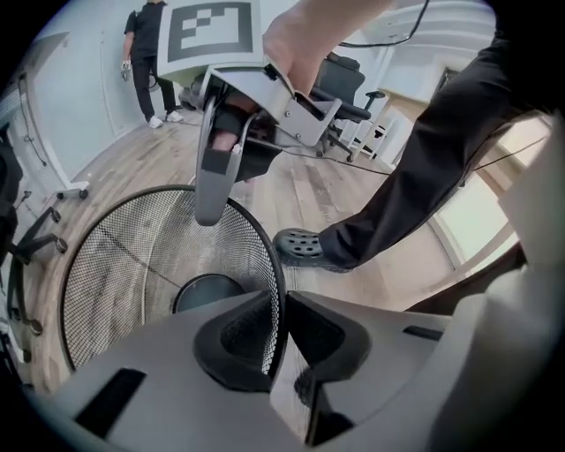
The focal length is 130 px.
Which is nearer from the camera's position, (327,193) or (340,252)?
(340,252)

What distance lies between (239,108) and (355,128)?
208.2 centimetres

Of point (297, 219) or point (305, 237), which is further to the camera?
point (297, 219)

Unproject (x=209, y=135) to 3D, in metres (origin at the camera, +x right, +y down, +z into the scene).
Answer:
(-0.048, -0.062, 0.074)

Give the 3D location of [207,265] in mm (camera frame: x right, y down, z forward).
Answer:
(-199, 107, 331)

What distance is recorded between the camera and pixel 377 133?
49.57 inches

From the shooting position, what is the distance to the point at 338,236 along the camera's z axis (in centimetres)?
31.2

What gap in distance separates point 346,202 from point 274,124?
0.674 metres

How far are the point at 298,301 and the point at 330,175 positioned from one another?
0.886 m

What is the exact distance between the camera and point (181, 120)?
1.062 m

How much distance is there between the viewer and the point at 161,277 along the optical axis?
11.01 inches

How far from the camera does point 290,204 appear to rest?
21.84 inches

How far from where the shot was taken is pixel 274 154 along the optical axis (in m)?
0.151

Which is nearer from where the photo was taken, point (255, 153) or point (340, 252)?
point (255, 153)

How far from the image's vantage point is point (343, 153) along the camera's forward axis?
1236mm

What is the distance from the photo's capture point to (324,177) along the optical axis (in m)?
0.770

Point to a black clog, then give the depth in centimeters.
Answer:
[304, 249], 34.7 centimeters

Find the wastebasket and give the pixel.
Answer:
(132, 257)

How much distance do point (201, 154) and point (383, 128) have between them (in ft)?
6.691
